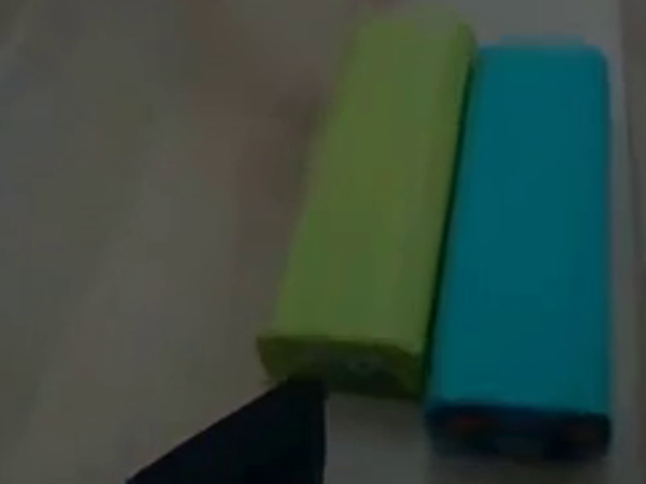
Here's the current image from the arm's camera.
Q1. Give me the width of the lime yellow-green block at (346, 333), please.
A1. 2.3 cm.

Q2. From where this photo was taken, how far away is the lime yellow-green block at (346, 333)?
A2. 12.1 cm.

